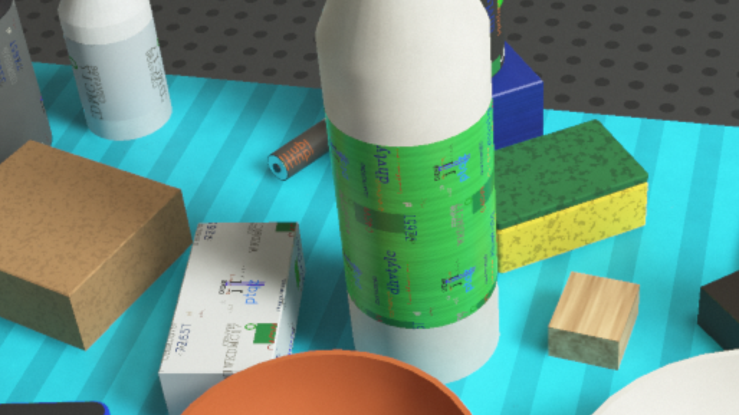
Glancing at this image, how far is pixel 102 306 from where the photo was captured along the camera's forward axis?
0.748 metres

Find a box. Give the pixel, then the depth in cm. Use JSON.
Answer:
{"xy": [232, 306], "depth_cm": 71.0}

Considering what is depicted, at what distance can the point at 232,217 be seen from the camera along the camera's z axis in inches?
32.41

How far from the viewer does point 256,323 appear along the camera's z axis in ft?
2.293

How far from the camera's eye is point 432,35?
587mm

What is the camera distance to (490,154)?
647 mm

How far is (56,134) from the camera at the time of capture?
903mm

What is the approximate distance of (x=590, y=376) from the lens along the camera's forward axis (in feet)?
2.305

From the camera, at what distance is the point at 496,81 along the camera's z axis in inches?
31.22
